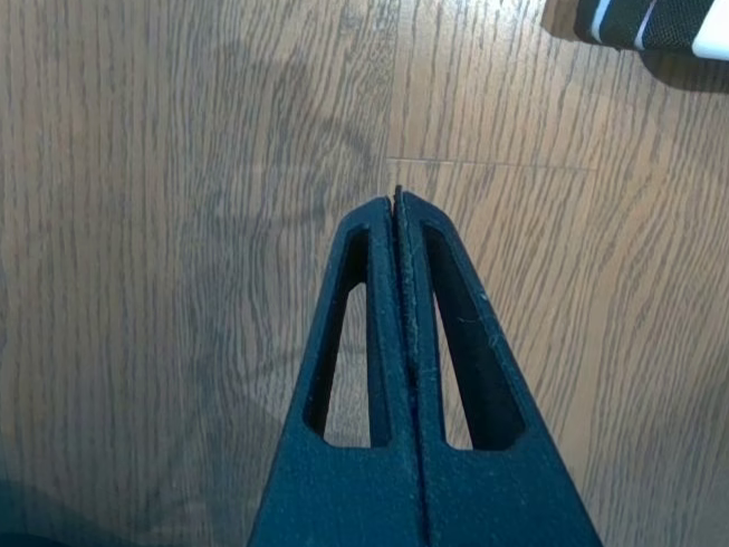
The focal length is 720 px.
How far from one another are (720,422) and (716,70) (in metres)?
0.244

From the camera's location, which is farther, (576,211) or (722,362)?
(722,362)

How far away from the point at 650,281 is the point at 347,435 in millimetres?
222

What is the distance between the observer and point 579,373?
19.20 inches

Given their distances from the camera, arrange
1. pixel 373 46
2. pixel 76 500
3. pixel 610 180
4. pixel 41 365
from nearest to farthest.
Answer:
pixel 373 46 < pixel 610 180 < pixel 41 365 < pixel 76 500

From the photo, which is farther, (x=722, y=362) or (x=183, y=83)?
(x=722, y=362)

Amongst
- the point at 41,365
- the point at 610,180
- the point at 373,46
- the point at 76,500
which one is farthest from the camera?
the point at 76,500

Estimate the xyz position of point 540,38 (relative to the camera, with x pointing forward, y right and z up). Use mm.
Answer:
(402, 97, 132)

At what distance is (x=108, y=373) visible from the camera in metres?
0.473

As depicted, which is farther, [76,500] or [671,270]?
[76,500]

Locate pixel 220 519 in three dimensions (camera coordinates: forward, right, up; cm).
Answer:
(52.0, -10.6, -17.8)

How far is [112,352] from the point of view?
1.531ft

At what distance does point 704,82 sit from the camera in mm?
418

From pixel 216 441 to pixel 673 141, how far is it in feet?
1.155

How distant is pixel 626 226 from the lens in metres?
0.449

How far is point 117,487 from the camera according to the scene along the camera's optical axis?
1.663ft

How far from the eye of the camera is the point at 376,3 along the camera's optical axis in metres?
0.390

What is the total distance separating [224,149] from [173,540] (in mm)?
296

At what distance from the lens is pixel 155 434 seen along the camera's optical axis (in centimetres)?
49.2

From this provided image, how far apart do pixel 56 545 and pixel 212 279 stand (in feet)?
0.804

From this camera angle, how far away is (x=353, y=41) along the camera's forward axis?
39.8 cm

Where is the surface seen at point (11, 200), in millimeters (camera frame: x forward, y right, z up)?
(426, -217, 45)

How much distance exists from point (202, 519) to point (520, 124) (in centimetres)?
35.2
